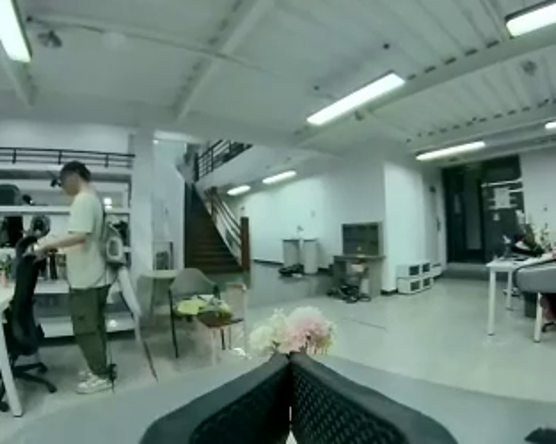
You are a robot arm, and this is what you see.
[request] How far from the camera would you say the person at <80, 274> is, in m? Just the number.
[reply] 1.60
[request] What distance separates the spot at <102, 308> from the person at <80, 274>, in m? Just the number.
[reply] 0.31
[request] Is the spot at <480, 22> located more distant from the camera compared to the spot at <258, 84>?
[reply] no
